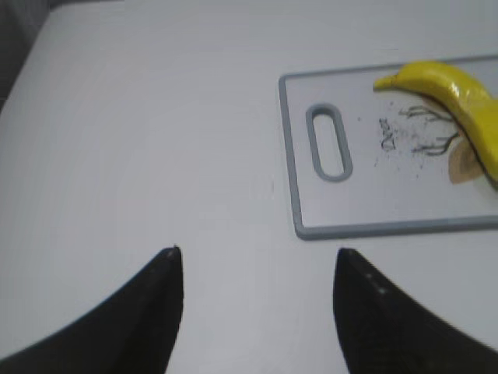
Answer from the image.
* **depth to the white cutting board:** 38.5 cm
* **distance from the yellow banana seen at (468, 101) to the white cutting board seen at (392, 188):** 12.7 cm
